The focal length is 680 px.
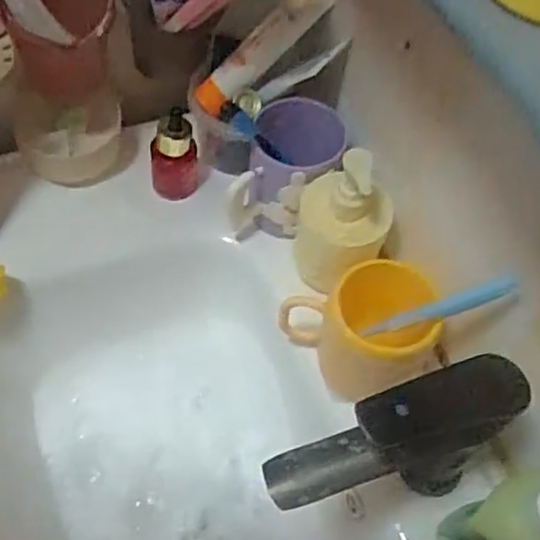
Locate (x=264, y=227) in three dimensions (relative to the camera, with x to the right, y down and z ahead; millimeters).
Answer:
(-7, -41, 684)

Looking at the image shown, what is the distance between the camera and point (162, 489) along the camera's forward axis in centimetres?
61.9

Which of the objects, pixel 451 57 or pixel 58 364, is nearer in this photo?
pixel 451 57

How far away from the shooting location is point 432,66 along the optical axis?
1.874 feet

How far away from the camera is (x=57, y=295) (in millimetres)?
665

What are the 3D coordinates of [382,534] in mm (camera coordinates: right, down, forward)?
(96, 225, 566)

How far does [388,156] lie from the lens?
64.5cm

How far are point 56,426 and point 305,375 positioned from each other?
0.804 ft

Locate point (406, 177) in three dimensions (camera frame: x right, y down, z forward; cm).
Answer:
(12.5, -8.3, 64.6)

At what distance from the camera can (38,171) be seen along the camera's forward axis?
69.8 centimetres

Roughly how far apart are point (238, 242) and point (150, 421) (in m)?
0.201

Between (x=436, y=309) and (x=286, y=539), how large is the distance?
246 mm

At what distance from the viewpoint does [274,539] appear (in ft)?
1.943

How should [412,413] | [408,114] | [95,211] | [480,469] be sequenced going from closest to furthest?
[412,413] < [480,469] < [408,114] < [95,211]

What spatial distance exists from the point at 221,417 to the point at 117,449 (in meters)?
0.105

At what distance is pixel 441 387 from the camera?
1.460ft

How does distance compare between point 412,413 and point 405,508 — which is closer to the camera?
point 412,413

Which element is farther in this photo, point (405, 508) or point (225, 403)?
point (225, 403)

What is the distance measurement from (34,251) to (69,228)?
0.137 ft

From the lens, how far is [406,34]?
556mm

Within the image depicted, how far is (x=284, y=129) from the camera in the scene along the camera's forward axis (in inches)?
26.14

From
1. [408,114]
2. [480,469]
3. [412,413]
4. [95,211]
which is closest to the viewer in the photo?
[412,413]

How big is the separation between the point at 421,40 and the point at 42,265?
0.397 meters
